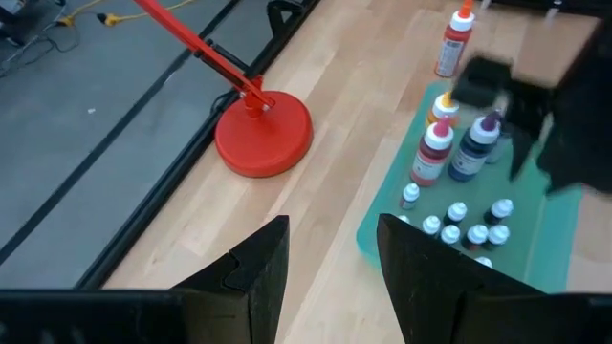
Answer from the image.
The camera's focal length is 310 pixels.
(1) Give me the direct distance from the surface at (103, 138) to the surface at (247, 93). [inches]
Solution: 67.0 inches
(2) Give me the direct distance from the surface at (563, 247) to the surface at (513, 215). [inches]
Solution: 3.1 inches
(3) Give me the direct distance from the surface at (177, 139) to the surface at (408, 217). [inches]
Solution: 60.4 inches
